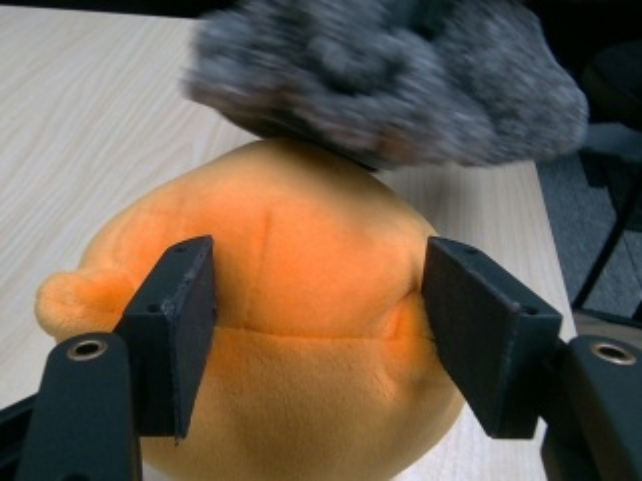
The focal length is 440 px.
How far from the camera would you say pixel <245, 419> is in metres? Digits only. 0.087
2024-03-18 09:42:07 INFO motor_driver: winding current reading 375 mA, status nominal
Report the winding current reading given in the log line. 375 mA
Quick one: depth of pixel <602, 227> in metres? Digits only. 1.217
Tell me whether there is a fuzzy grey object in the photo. Yes, there is.
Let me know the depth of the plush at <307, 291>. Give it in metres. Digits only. 0.090
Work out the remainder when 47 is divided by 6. The remainder is 5.
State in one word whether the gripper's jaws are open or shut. Open
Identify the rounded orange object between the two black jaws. It is a soft plush toy.
